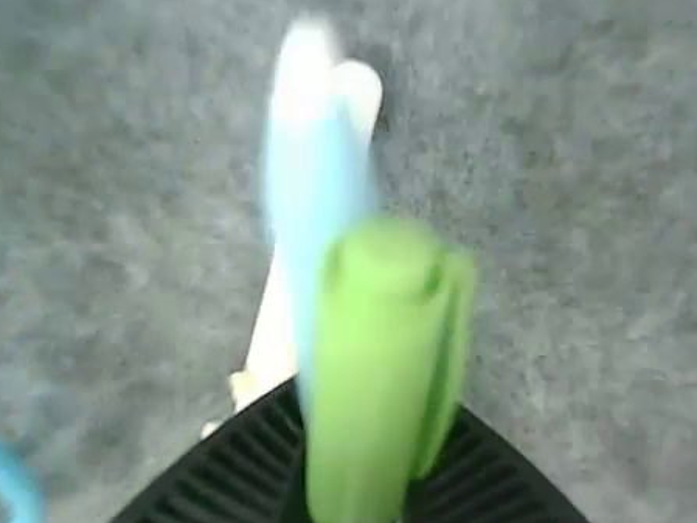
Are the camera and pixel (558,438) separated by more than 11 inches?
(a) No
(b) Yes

a

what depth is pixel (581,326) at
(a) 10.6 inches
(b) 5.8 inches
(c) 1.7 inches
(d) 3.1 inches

b

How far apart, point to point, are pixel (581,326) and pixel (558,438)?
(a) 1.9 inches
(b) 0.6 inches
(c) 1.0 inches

c

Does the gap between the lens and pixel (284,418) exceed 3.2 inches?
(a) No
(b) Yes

b

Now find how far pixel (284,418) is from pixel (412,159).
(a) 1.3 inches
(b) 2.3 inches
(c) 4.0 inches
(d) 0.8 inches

b

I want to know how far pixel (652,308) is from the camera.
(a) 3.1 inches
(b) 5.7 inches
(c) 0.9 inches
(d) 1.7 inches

b

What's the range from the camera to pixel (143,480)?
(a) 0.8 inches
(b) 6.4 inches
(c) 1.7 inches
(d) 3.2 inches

b

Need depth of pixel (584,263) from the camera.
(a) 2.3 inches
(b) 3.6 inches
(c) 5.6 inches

c

